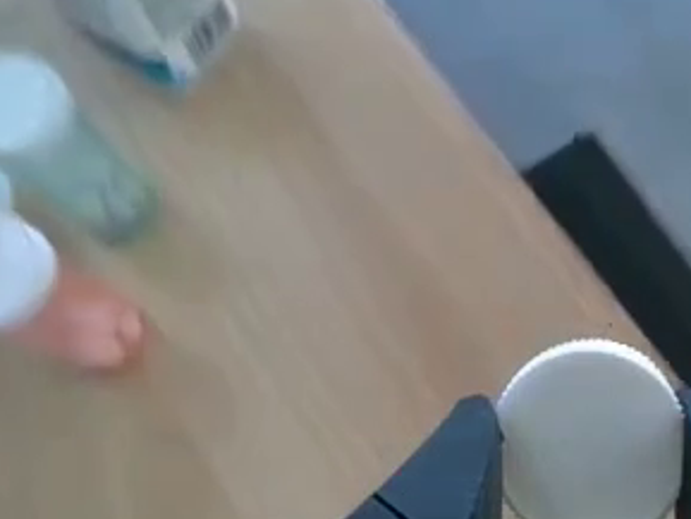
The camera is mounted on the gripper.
The camera sees the medicine bottle at 586,441 at a depth of 9.8 centimeters.
The camera sees pixel 493,29 at a depth of 144.8 centimeters.
From the viewpoint of this photo, pixel 194,17 is 25.0 centimeters away.
The estimated distance from the medicine bottle at 586,441 to pixel 491,477 is 2.5 centimeters.
Compared with pixel 178,508, pixel 443,92 is farther from the lens by 3.6 centimeters.
The Euclidean distance from pixel 438,357 to pixel 493,29 measures 132.9 centimeters.
Pixel 491,477 has a depth from the camera of 7.9 centimeters.
Between pixel 438,357 and pixel 658,247, the one that comes first in depth is pixel 438,357.
